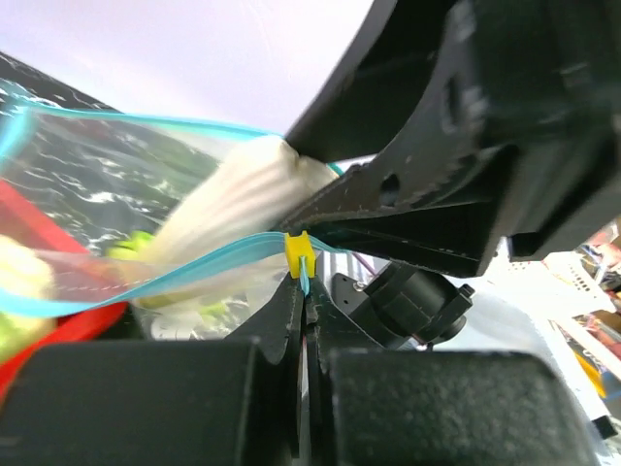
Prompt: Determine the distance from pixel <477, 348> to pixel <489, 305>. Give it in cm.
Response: 15.5 cm

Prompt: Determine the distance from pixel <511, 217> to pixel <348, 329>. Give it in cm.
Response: 4.3 cm

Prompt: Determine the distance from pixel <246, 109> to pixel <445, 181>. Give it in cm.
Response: 55.9 cm

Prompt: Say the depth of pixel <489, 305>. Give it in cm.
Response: 70.6 cm

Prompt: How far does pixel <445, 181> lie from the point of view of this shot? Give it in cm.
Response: 6.6 cm

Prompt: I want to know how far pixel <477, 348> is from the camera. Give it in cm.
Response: 57.9 cm

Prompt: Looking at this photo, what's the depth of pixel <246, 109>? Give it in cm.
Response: 57.9 cm

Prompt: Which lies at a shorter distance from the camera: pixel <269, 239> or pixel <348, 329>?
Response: Pixel <348, 329>

